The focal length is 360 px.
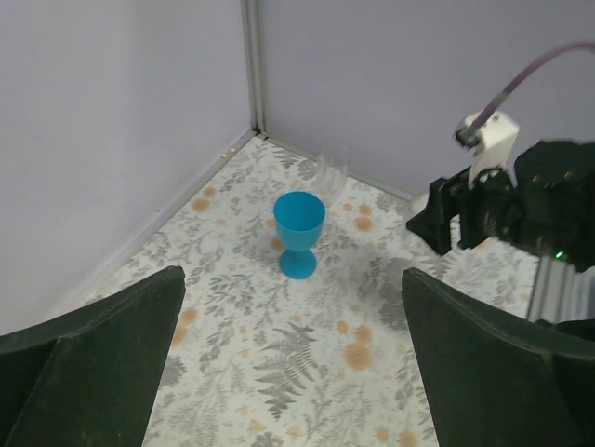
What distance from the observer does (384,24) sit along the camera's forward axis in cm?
64.0

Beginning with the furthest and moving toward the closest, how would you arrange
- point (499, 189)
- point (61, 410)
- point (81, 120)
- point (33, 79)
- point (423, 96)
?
point (423, 96), point (81, 120), point (33, 79), point (499, 189), point (61, 410)

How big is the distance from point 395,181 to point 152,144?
21.57 inches

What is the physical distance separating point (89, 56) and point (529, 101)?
0.693 metres

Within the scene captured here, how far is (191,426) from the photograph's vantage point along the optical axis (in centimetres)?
54.1

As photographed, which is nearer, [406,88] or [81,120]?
[81,120]

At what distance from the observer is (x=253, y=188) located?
831 mm

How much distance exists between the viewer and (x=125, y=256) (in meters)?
0.713

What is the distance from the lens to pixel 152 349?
0.119 metres

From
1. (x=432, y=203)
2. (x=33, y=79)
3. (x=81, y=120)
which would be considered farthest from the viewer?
(x=81, y=120)

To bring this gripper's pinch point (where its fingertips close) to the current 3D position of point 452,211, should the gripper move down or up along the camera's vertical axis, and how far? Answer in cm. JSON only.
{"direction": "up", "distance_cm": 3.8}

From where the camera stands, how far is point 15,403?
0.062 m

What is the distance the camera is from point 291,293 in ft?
2.218

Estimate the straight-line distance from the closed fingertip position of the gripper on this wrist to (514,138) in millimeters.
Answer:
348

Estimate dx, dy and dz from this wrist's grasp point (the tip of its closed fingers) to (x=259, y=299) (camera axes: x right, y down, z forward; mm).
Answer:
(-70, 112, 518)

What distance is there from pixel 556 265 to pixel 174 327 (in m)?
0.818

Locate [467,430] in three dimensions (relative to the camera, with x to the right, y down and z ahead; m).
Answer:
(0.044, 0.053, 0.094)

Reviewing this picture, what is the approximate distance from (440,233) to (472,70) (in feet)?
1.164

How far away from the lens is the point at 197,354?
60.5cm

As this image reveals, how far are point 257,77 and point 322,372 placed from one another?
66.6 cm

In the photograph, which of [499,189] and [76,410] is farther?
[499,189]

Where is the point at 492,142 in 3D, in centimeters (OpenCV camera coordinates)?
(19.9, -8.9, 37.1)

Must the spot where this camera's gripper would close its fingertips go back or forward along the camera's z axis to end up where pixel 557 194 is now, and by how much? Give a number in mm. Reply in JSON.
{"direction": "forward", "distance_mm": 152}

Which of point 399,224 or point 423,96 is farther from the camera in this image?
point 399,224

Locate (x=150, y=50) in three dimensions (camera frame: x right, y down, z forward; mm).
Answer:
(-246, -291, 588)

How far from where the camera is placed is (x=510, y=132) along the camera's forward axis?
376 mm
